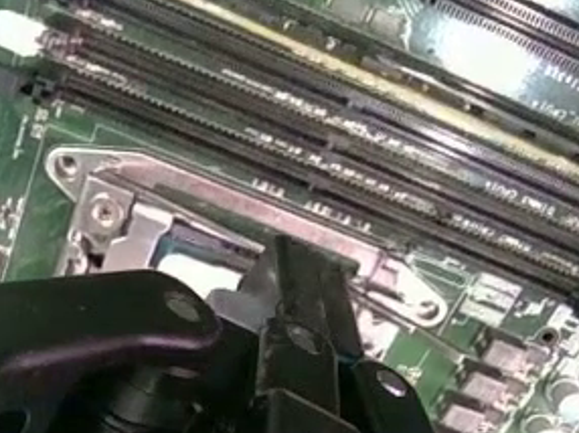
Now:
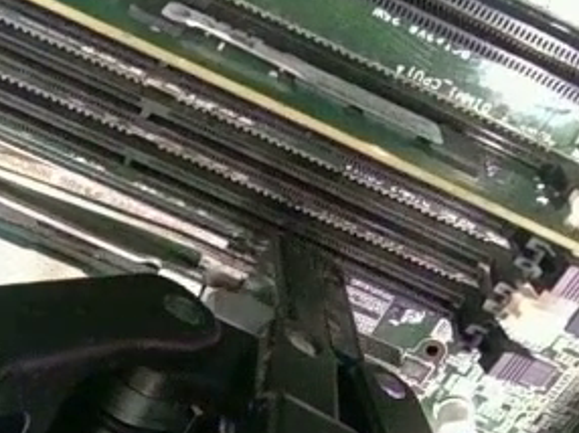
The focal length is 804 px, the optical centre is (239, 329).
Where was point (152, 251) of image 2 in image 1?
hidden
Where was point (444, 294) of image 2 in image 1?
[567, 285]
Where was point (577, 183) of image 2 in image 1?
out of view
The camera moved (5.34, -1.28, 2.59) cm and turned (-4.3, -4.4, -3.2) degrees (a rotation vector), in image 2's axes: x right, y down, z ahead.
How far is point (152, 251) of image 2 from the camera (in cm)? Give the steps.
Same point in image 1: hidden, so can't triangulate
Depth ≈ 16.6 cm
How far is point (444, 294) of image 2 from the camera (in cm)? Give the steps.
Same point in image 1: (567, 285)
Lens distortion: small
Corrected for the turn = (567, 285) rotated by (4.3, 4.4, 3.2) degrees = (648, 242)
Disparity in x = 648 - 444 = 204 px
Pixels from centre = 648 - 239 = 409 px
Depth = (focal length * move right - pixels from centre * move ahead) / disparity = (804 * 5.34 - 409 * 2.59) / 204 = (4293.36 - 1059.31) / 204 = 3234.05 / 204 = 15.9 cm
